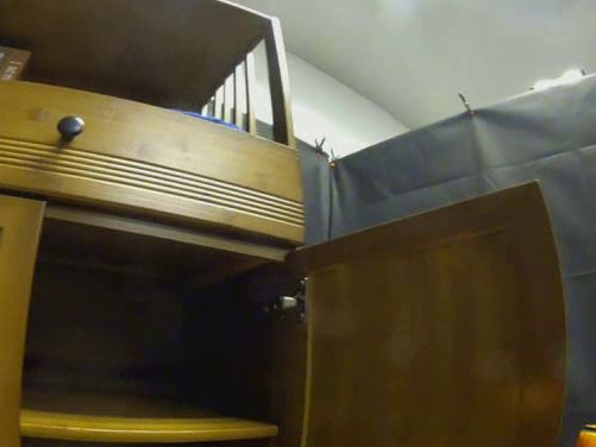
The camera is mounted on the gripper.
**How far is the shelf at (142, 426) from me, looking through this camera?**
292 mm.

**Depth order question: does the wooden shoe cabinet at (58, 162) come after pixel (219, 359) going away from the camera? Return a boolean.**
False

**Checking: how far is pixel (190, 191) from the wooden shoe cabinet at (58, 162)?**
139 mm.

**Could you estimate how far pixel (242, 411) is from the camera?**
435 mm.

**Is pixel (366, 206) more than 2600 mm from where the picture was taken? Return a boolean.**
False

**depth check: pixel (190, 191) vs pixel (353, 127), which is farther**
Pixel (353, 127).

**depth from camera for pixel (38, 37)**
594 mm.

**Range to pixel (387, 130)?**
2354 mm.

